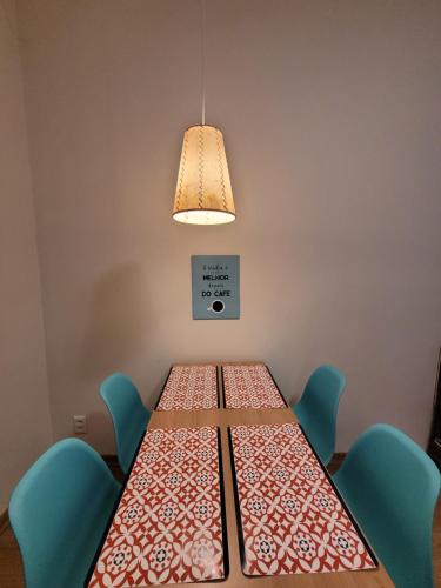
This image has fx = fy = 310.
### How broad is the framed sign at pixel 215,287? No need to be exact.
21 centimeters

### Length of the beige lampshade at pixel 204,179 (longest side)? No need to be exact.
30 centimeters

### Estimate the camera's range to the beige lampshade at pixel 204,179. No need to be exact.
92 centimeters

